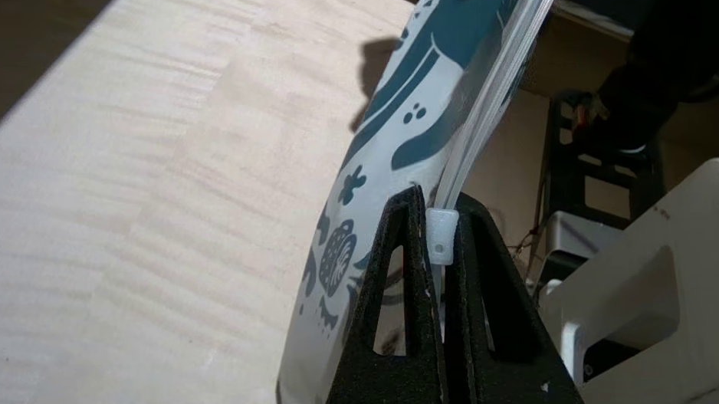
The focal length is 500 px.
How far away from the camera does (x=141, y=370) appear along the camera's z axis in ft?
0.688

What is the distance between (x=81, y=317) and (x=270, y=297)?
7.9 cm

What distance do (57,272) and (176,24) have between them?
0.582ft

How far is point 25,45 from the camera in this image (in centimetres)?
29.2

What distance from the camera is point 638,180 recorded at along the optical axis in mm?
592

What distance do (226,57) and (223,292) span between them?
6.24 inches

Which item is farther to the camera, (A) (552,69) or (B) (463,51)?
(A) (552,69)

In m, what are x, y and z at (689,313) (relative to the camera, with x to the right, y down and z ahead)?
(0.187, 0.063, 0.268)

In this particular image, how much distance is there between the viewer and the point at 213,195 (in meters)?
0.264

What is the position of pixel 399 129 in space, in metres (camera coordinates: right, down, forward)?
(0.013, -0.023, 0.160)

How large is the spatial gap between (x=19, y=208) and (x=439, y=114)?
0.204 meters

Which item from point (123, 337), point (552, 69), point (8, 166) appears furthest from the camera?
point (552, 69)

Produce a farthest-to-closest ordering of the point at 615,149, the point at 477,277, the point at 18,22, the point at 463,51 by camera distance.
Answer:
the point at 615,149
the point at 18,22
the point at 463,51
the point at 477,277

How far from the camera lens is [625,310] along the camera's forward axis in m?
0.376

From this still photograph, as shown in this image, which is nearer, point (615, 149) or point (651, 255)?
point (651, 255)

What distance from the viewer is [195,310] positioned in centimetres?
22.9

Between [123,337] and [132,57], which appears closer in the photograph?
[123,337]

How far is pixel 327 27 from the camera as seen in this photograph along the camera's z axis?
36.0 centimetres

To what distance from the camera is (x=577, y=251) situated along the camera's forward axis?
0.504 m

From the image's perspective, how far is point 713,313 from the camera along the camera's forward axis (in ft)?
0.820

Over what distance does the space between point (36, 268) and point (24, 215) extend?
0.096ft

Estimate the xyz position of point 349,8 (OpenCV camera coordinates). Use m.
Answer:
(-0.006, -0.144, 0.380)

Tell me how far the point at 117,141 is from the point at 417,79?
0.588 feet
